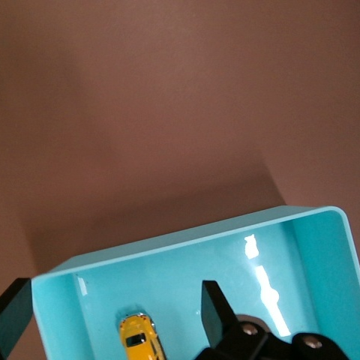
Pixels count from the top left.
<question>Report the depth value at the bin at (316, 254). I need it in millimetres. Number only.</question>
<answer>331</answer>
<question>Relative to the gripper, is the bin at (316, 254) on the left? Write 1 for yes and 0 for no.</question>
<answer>0</answer>
